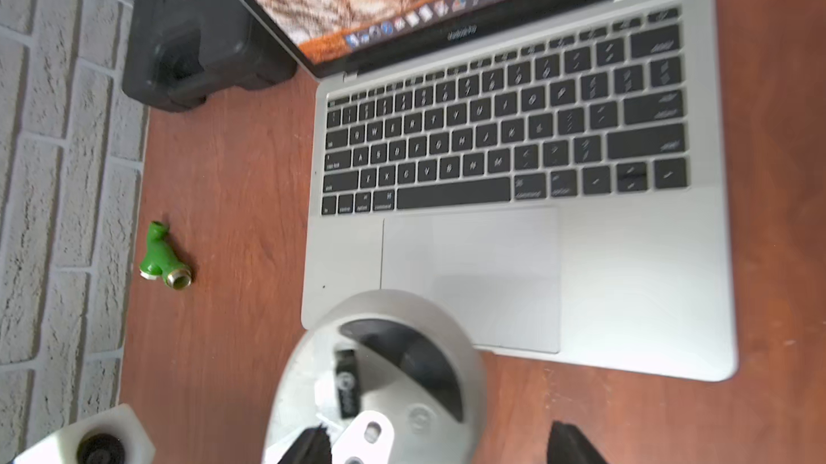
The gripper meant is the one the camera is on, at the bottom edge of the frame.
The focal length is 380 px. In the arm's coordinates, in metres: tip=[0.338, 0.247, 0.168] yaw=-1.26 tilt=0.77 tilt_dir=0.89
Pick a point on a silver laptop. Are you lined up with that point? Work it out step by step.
Silver laptop: pixel (503, 32)
Spot straight below the gripper: (562, 363)
Gap right in the picture ≈ -0.032 m
Gap up in the picture ≈ 0.213 m
Picture right, in the arm's axes = (cos(yaw), sin(yaw)) = (cos(-1.26), sin(-1.26)) = (0.306, -0.952)
Picture up, in the arm's axes = (-sin(yaw), cos(yaw)) = (0.952, 0.306)
Move = gap right * picture right + gap up * picture up = -0.032 * (0.306, -0.952) + 0.213 * (0.952, 0.306) = (0.193, 0.096) m
New position = tip + move = (0.338, 0.247) + (0.193, 0.096) = (0.531, 0.343) m
Distance to move = sqrt(0.193^2 + 0.096^2) = 0.216 m
Lined up (within 0.02 m)? 0.216 >= 0.02, so no
